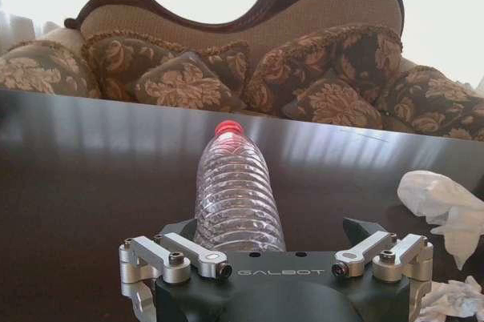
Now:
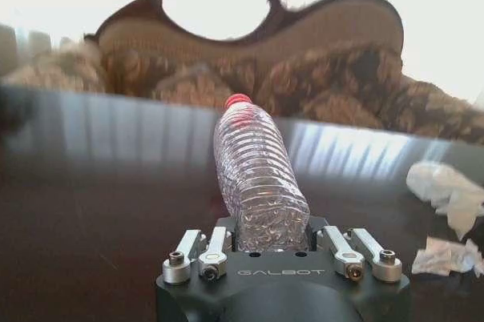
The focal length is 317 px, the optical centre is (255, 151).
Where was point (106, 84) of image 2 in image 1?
[86, 74]
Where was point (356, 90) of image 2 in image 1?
[353, 76]
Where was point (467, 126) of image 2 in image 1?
[469, 115]
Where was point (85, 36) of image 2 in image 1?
[65, 21]
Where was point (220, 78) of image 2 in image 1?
[209, 67]
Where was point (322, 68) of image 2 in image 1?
[317, 54]
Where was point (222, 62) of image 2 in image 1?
[211, 49]
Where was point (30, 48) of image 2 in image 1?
[12, 35]
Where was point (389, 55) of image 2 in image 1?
[387, 39]
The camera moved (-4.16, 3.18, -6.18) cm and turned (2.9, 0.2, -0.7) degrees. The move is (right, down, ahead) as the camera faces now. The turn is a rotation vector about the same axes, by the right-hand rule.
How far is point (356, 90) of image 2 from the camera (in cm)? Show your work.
In image 1: (353, 76)
Lens distortion: small
With the camera's turn undone = (353, 76) rotated by (-2.9, -0.2, 0.7) degrees = (352, 94)
Parallax in x = 352 - 356 = -4 px, too small to triangulate
Depth by eye: about 154.6 cm
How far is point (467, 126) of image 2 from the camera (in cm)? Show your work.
In image 1: (469, 115)
Lens distortion: small
With the camera's turn undone = (469, 115) rotated by (-2.9, -0.2, 0.7) degrees = (467, 134)
Parallax in y = 134 - 126 = 8 px, too small to triangulate
Depth by eye: about 118.6 cm
